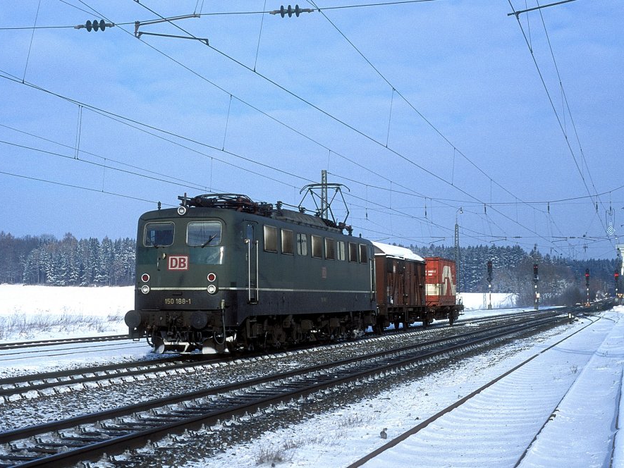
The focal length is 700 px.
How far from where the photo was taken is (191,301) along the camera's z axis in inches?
631

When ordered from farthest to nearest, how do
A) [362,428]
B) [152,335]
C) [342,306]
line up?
[342,306], [152,335], [362,428]

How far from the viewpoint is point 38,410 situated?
32.9 ft

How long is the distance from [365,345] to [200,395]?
12403 millimetres

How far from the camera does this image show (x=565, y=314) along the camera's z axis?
5580 centimetres

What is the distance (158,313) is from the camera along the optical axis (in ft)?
53.1

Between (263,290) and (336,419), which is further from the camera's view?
(263,290)

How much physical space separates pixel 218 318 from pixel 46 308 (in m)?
37.6

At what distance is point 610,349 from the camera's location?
2172cm

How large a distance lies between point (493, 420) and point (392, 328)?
25928 mm

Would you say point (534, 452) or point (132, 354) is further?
point (132, 354)

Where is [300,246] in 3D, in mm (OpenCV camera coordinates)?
(-321, 352, 19795)

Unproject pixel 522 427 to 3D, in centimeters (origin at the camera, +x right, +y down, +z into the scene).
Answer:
(282, 259, 940)

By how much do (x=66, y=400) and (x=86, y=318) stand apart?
27.1 metres

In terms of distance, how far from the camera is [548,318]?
155 feet

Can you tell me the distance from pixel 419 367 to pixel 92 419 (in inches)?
376

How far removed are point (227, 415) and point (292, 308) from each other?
32.0 ft

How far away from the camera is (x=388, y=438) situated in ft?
28.1

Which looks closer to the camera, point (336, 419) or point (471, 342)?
point (336, 419)

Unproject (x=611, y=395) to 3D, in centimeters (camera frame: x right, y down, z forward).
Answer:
(500, 269, 1175)

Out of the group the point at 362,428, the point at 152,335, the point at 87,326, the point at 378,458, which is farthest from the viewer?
the point at 87,326

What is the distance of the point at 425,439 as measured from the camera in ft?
27.8

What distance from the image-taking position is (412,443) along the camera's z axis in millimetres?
8207
